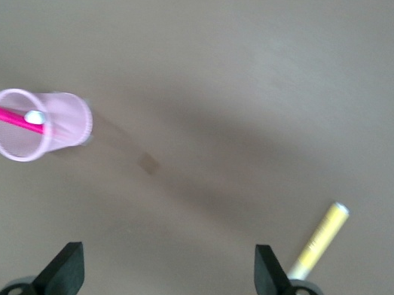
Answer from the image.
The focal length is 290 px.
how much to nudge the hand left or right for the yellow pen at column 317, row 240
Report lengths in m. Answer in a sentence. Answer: Compared with the fingertips, the yellow pen at column 317, row 240 sits off to the side by 0.184m to the right.
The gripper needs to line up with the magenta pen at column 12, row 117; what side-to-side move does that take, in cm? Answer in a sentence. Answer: The off-center distance of the magenta pen at column 12, row 117 from the gripper centerline is 20.2cm to the left.
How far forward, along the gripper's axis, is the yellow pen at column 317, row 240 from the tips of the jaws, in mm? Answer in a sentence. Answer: The approach-axis offset between the TCP and the yellow pen at column 317, row 240 is 215mm.
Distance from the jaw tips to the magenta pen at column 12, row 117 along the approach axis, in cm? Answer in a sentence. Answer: The approach-axis offset between the TCP and the magenta pen at column 12, row 117 is 19.6cm.
